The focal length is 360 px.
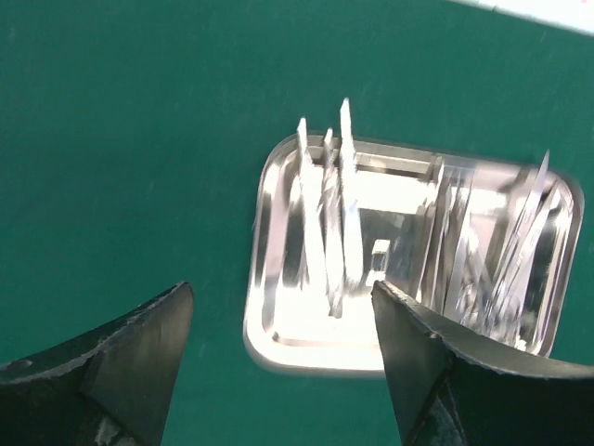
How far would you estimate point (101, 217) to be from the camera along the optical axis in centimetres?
23.8

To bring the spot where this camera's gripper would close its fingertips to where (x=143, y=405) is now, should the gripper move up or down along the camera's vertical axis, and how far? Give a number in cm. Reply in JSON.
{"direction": "down", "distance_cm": 2.5}

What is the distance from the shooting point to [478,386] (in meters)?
0.063

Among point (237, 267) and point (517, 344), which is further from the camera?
point (517, 344)

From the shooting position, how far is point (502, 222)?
0.278 metres

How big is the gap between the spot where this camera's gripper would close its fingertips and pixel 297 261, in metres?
0.111

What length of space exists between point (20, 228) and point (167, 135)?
0.368 feet

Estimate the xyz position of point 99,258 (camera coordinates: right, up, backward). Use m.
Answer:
(-0.137, -0.022, -0.241)

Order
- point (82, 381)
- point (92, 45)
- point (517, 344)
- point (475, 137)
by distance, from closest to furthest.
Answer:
point (82, 381) < point (92, 45) < point (475, 137) < point (517, 344)

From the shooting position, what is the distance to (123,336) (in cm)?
8.9

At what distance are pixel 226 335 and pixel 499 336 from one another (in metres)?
0.214

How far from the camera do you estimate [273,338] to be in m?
0.263

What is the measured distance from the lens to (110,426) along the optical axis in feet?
0.267

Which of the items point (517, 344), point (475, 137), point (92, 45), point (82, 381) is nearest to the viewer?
point (82, 381)

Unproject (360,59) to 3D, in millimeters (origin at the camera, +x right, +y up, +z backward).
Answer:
(39, 113, -246)

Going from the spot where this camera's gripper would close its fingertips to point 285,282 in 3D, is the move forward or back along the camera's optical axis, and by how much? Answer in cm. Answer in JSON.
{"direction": "forward", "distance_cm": 11.1}

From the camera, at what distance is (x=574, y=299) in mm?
297

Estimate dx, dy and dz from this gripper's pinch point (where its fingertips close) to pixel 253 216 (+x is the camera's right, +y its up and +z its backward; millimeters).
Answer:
(-26, 31, -103)

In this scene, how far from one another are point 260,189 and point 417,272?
5.21 inches

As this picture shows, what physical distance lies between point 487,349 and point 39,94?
0.273 m

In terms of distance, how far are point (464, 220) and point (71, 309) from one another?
28.7 cm

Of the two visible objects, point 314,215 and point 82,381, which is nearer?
point 82,381

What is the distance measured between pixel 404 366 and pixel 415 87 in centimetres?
20.9

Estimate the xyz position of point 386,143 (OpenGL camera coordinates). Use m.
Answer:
(0.059, 0.058, -0.256)

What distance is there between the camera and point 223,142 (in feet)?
0.792

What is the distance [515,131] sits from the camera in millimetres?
269

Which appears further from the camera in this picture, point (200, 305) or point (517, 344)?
point (517, 344)
